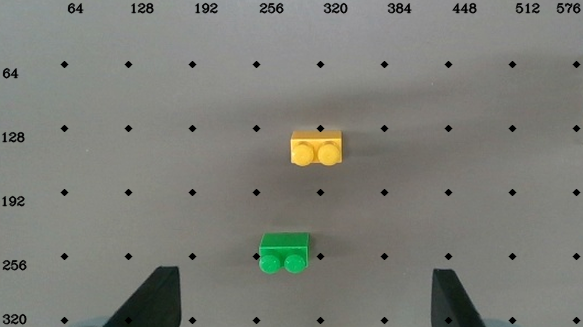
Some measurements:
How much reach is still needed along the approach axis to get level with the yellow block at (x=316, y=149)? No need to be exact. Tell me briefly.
Close to 35cm.
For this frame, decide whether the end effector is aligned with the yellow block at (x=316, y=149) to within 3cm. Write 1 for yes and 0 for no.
1
